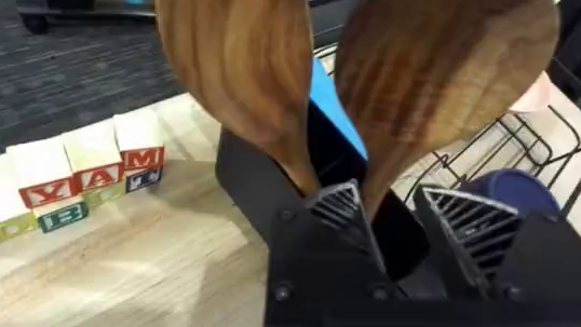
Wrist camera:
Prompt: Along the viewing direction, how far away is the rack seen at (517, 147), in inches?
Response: 20.8 in.

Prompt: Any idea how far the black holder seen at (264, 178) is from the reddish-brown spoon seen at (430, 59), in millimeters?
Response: 125 mm.

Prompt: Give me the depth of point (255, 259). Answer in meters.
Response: 0.320 m.

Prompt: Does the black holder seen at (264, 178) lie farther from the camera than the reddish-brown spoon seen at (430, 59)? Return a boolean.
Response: True

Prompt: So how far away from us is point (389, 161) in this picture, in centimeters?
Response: 17.2 cm.

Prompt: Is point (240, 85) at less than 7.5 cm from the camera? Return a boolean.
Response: False

